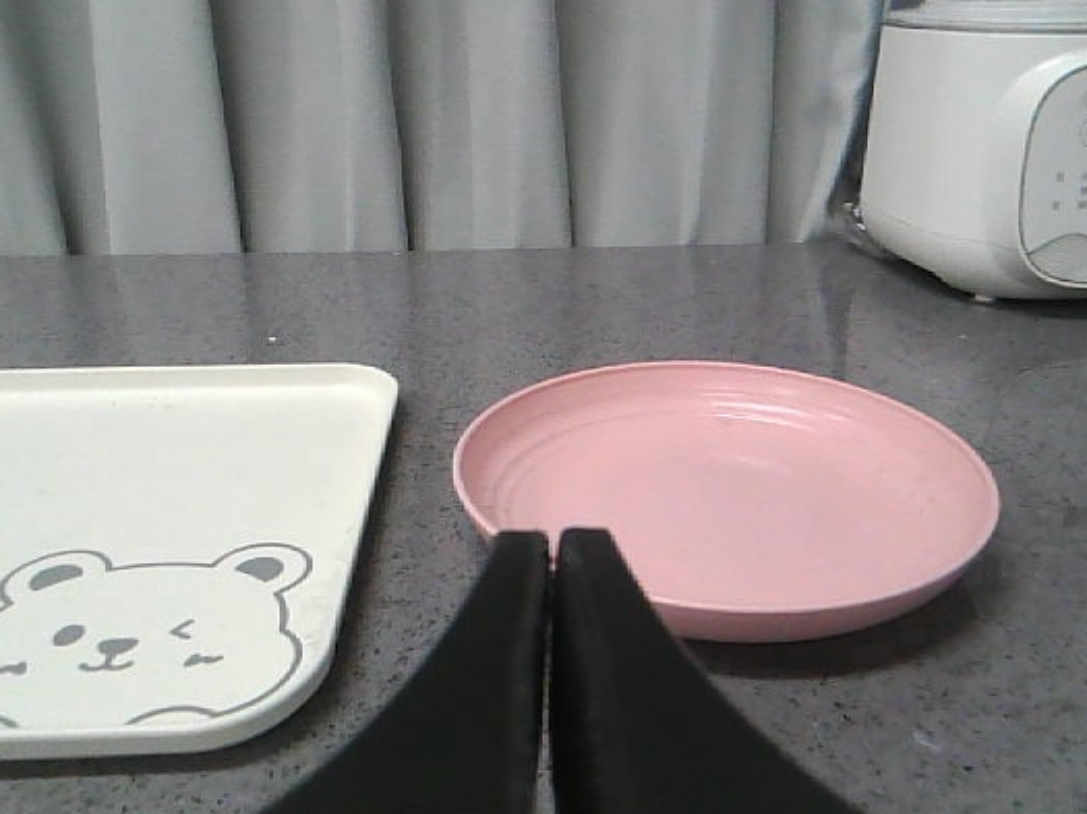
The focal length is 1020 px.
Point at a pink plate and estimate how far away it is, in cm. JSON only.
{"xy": [721, 485], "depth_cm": 41.1}
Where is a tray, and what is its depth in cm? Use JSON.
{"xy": [102, 547], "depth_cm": 37.7}
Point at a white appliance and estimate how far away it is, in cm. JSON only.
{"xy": [1042, 114], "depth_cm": 57.5}
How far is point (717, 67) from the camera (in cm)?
76.2
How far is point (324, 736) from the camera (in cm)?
28.8
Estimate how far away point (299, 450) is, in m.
0.449
